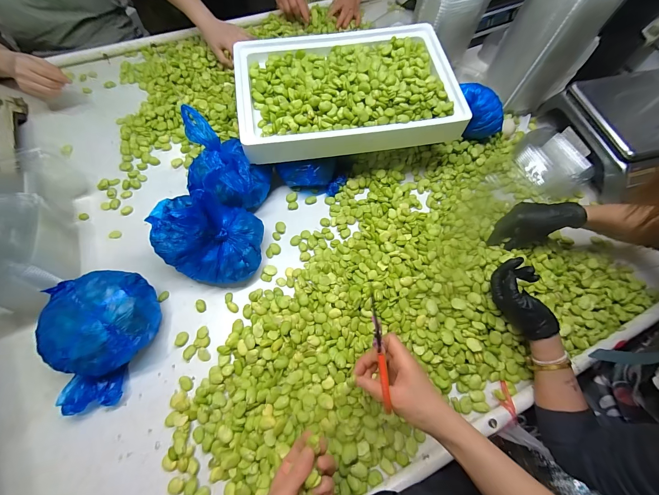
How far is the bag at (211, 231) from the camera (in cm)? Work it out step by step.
Edges: (149, 235), (263, 235)
Real size ≈ 20.2 cm
Apparent size = 263 − 149 = 114 px
Focal length ≈ 280 px
Depth = focal length × real size ÷ apparent size = 280 × 20.2 ÷ 114 = 49.6 cm
